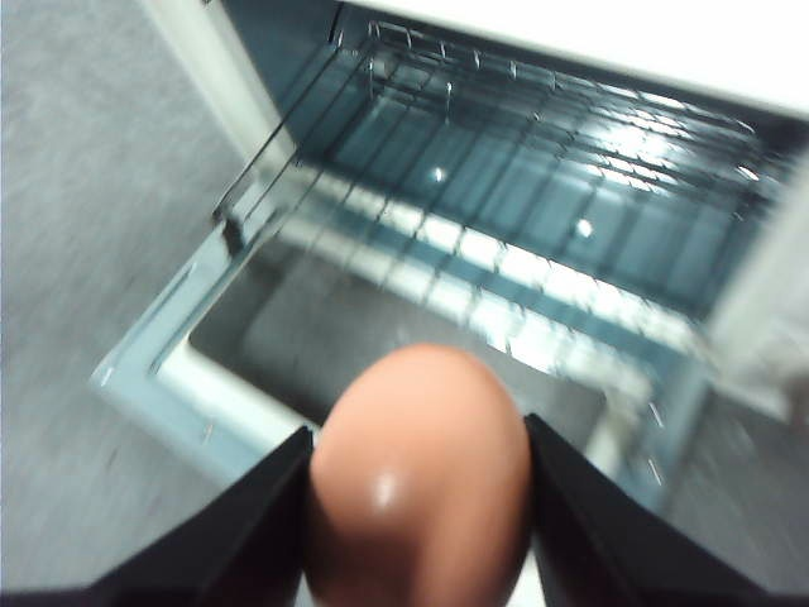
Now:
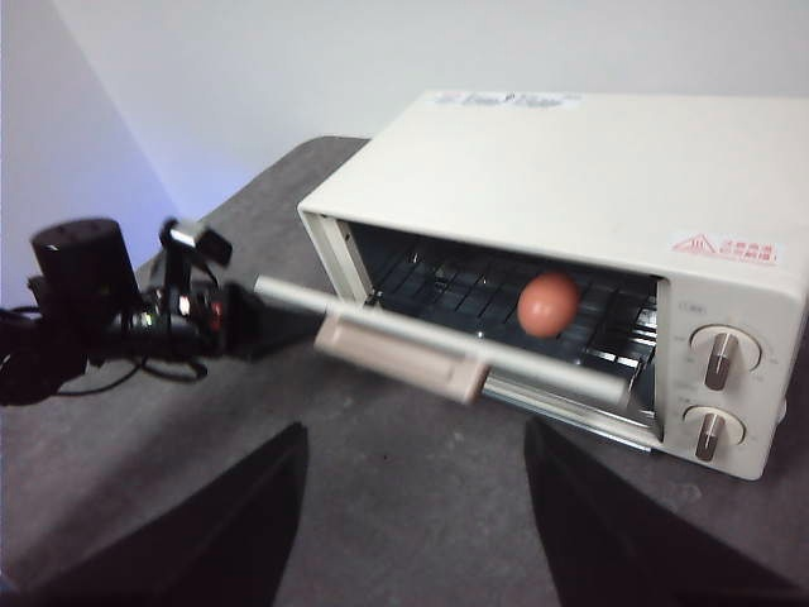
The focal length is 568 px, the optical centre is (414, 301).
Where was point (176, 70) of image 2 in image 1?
out of view
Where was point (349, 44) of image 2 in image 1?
out of view
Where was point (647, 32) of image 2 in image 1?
out of view
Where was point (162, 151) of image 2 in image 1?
out of view
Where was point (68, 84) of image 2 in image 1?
out of view
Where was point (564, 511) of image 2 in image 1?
on the gripper
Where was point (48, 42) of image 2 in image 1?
out of view
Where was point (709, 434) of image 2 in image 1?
out of view
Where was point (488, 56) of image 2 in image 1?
out of view
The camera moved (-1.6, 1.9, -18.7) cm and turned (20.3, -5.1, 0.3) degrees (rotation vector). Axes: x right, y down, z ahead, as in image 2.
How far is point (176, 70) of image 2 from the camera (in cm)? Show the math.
Match in image 1: out of view, so can't triangulate
Depth by eye ~ 120.4 cm
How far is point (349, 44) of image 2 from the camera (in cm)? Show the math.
Match in image 1: out of view, so can't triangulate
Depth by eye ~ 89.8 cm
